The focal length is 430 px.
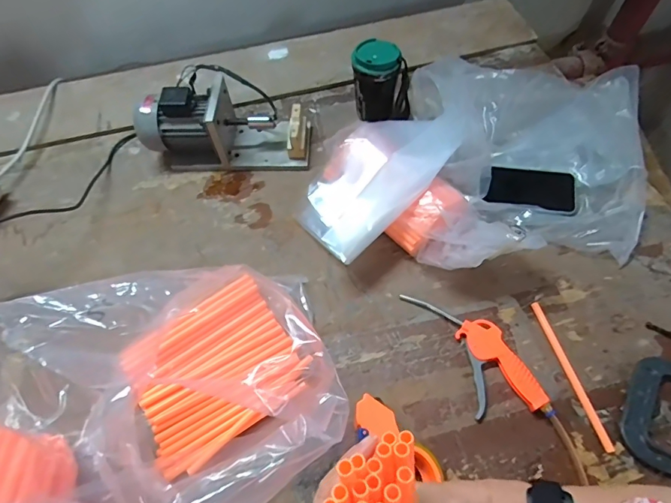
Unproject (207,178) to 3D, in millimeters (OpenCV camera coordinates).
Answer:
(-233, -133, 778)

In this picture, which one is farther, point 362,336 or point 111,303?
point 362,336

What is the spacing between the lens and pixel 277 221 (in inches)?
28.59

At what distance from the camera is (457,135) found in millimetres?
686

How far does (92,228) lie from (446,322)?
60.7 centimetres

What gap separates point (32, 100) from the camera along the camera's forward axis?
873 mm

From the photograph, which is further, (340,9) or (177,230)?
(340,9)

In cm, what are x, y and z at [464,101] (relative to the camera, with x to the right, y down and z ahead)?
(20.1, -23.4, 66.8)

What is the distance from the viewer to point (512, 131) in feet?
2.528

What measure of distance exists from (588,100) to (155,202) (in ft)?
2.682

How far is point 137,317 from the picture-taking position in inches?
15.78

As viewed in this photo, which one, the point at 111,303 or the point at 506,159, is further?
the point at 506,159

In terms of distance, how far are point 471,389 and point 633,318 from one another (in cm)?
26.3

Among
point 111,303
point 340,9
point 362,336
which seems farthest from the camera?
point 340,9

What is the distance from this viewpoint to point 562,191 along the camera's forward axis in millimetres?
726

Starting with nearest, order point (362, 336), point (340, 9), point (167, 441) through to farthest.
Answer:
point (167, 441) < point (362, 336) < point (340, 9)

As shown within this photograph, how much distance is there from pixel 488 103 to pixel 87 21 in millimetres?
928

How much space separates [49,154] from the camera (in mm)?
810

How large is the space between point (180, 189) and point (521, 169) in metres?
0.600

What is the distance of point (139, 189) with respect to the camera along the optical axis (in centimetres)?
77.6

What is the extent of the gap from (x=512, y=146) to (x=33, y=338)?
29.34 inches

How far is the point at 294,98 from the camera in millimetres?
881

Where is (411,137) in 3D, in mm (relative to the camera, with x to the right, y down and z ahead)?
(126, -191, 714)
